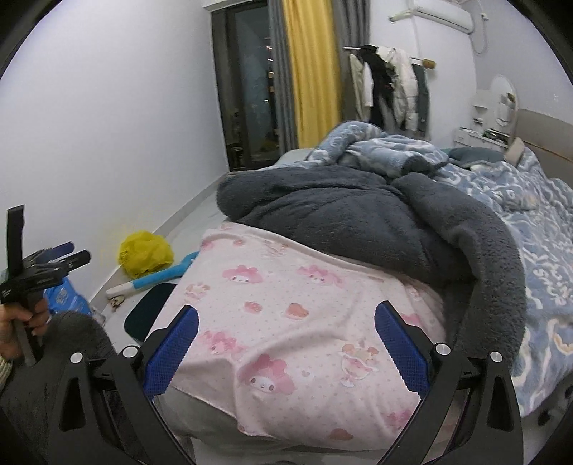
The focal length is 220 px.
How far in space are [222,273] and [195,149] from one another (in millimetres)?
1840

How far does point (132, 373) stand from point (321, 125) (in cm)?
215.9

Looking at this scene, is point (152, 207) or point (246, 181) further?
point (152, 207)

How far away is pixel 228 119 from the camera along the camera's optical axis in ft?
7.358

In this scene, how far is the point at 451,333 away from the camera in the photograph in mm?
198

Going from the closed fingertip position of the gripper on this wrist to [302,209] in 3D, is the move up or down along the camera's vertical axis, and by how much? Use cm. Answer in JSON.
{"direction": "up", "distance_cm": 10.0}

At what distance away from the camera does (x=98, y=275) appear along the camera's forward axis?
0.873 meters

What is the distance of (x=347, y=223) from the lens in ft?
1.222

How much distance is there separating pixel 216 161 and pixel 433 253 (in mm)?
2327

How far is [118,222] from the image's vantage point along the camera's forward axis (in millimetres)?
1022

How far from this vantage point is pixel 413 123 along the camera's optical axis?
1582mm

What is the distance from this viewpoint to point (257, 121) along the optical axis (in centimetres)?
234.6

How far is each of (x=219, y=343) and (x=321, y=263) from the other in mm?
221

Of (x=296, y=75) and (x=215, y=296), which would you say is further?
(x=296, y=75)

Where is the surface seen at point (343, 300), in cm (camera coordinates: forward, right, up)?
(29.7, 8.2, -8.4)

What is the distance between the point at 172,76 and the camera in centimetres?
123.0

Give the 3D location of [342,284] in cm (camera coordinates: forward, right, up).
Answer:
(33.6, 8.9, -6.7)

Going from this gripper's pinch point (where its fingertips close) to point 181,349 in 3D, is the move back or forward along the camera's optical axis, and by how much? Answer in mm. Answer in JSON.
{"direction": "back", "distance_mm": 45}

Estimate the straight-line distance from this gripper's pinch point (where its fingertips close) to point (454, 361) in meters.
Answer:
0.097

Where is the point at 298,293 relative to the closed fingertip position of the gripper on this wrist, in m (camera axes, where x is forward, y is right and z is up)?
(0.195, 0.017, -0.042)

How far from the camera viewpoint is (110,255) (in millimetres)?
972

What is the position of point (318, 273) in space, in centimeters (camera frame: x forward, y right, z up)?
(36.5, 5.5, -5.3)

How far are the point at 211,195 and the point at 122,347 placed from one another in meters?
1.663

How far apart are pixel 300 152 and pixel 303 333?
1230 millimetres

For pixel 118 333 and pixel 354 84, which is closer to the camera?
pixel 118 333

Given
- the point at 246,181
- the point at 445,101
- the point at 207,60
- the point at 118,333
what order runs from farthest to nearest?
1. the point at 207,60
2. the point at 445,101
3. the point at 118,333
4. the point at 246,181

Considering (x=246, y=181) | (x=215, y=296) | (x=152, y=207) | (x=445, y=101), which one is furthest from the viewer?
(x=445, y=101)
